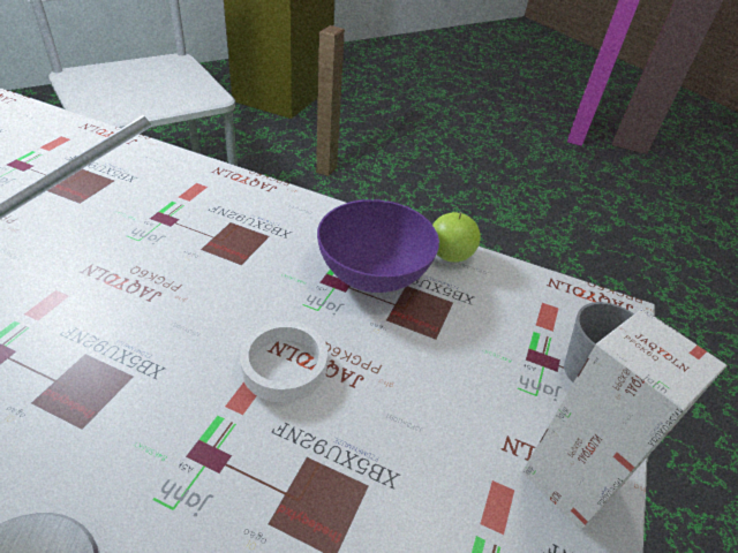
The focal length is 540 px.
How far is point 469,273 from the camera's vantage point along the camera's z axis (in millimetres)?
742

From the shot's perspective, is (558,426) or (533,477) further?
(533,477)

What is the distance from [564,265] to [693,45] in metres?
1.169

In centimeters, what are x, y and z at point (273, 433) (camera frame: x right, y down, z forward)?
(-9.5, 15.7, 53.7)

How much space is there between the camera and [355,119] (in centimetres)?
255.5

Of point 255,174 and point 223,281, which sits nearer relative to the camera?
point 223,281

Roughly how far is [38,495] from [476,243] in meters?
0.558

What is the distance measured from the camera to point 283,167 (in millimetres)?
2189

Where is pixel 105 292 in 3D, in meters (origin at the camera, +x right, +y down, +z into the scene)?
(-0.323, 0.019, 0.657)

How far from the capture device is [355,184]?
7.029 feet

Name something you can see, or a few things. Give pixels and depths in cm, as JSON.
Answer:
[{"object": "bowl", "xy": [377, 244], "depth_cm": 75.4}, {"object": "box", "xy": [618, 414], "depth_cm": 40.5}]

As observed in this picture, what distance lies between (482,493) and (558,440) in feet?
0.311

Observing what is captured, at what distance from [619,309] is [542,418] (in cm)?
15.2

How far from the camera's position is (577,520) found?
49.0cm

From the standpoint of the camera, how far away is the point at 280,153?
2.266m

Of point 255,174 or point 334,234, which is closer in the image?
point 334,234

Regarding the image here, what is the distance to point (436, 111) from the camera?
8.840 feet

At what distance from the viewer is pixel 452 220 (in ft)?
2.366
